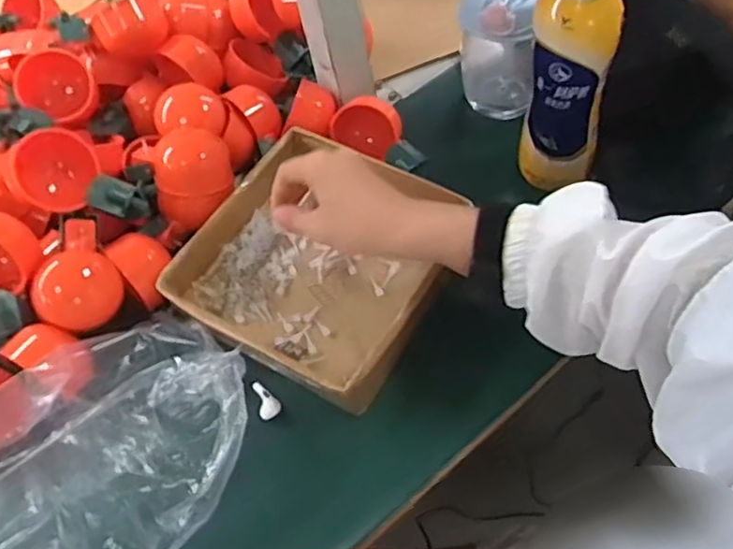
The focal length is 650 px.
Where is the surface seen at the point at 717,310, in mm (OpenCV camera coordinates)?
(182, 18, 325)

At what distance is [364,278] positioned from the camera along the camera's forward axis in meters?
0.540

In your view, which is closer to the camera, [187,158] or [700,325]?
[700,325]

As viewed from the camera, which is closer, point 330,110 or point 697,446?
point 697,446

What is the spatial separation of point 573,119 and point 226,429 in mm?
353

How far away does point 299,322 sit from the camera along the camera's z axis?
0.529 m

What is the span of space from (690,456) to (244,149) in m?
0.450

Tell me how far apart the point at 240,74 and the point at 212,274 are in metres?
0.210

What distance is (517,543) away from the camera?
24.40 inches

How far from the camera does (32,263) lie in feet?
1.665

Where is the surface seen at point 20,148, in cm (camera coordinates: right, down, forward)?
(-26.3, -9.7, 52.3)

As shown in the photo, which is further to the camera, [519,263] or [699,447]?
[519,263]

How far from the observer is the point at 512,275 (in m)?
0.422

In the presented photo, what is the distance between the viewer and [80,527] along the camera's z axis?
1.533 ft

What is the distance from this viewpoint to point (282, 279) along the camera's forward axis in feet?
1.815

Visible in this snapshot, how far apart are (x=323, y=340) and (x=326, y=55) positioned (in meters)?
0.252

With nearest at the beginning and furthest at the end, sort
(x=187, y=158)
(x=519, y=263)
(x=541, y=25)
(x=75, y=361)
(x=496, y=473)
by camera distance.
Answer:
1. (x=519, y=263)
2. (x=541, y=25)
3. (x=75, y=361)
4. (x=187, y=158)
5. (x=496, y=473)

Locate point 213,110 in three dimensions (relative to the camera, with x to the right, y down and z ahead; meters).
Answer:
(-0.137, -0.148, 0.602)

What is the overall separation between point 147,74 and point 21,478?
14.96 inches

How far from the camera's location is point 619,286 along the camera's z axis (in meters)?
0.378

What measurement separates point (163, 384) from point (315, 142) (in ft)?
0.800

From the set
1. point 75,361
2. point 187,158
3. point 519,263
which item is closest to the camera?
point 519,263

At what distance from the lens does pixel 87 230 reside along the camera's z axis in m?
0.526
